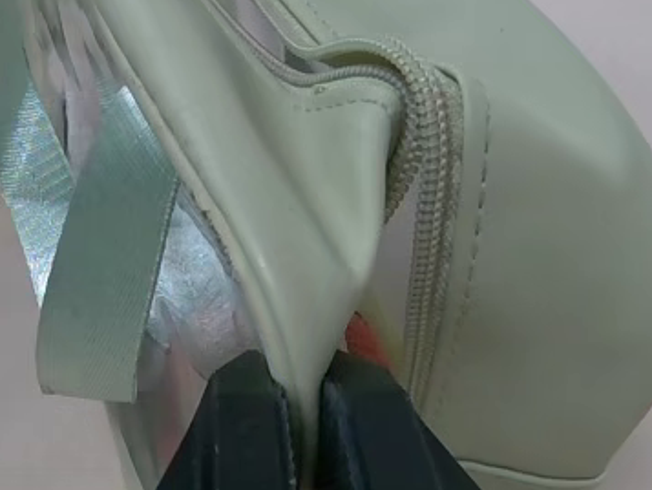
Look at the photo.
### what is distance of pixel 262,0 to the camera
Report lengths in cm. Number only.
12.0

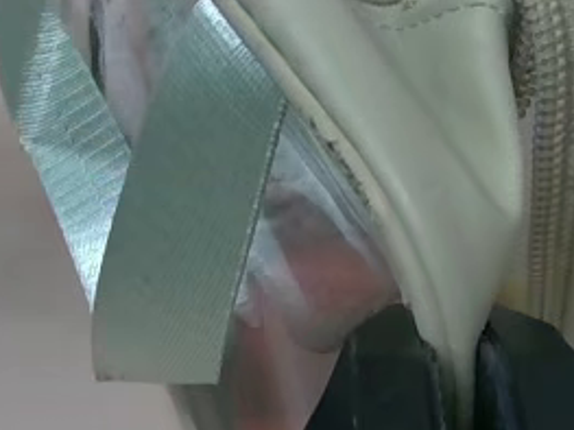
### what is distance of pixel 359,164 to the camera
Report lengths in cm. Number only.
8.7

